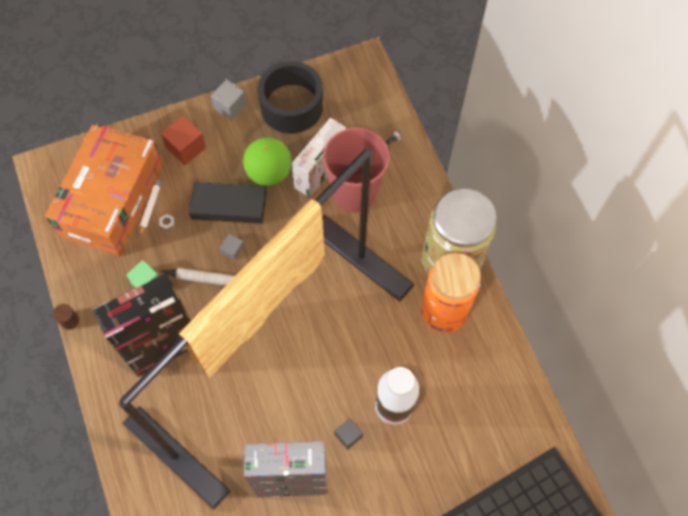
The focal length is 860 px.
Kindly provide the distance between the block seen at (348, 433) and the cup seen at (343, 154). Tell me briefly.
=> They're about 0.378 metres apart.
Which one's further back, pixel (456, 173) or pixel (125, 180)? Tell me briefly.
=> I'd go with pixel (456, 173).
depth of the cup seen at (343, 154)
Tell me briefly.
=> Approximately 1.179 metres.
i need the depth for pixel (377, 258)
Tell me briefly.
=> Somewhere near 1.168 metres.
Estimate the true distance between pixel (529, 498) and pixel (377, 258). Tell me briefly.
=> Looks like 0.363 metres.
